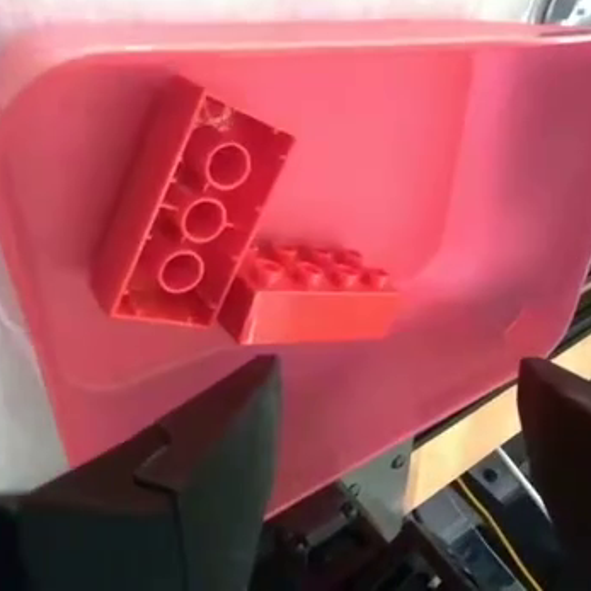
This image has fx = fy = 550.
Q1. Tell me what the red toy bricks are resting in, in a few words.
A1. In the pink tray.

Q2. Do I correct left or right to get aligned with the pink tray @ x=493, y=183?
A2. right

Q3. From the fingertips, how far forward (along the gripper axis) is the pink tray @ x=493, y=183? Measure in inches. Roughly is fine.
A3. 6 in

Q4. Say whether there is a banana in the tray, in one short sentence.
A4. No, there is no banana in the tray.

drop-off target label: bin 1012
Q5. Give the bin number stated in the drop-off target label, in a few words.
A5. Bin 1012.

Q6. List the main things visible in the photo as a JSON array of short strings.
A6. ["pink tray", "red toy brick", "red toy brick", "dark gripper fingers", "yellow cable"]

